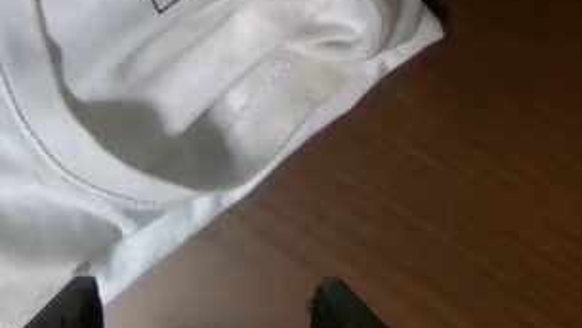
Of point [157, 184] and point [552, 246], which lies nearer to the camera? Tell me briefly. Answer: That's point [157, 184].
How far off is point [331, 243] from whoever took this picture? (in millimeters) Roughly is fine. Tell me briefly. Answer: Estimated at 244 millimeters.
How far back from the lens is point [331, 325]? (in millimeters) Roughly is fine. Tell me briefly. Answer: Approximately 86 millimeters.
